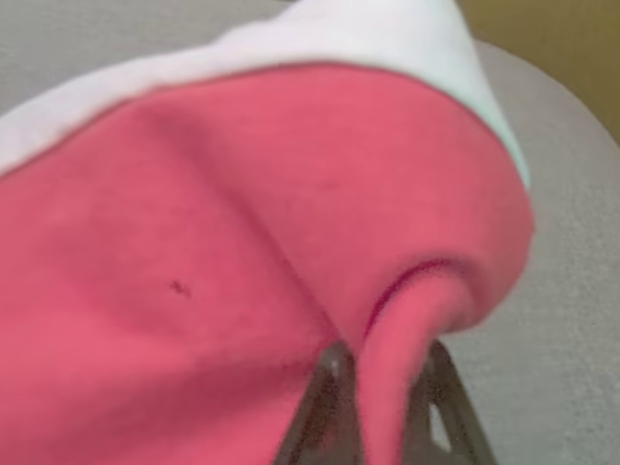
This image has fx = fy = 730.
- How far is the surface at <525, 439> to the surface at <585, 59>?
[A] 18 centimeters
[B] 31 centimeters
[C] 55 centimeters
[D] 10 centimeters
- [B]
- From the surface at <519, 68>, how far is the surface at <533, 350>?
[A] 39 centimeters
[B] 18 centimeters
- [B]
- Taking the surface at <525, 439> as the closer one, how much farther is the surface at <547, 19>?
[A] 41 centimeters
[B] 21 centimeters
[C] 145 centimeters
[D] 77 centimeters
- [B]
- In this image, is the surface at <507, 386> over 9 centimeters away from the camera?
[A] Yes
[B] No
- [A]
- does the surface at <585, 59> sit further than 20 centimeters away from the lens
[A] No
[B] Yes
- [B]
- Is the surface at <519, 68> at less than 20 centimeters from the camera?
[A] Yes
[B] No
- [B]
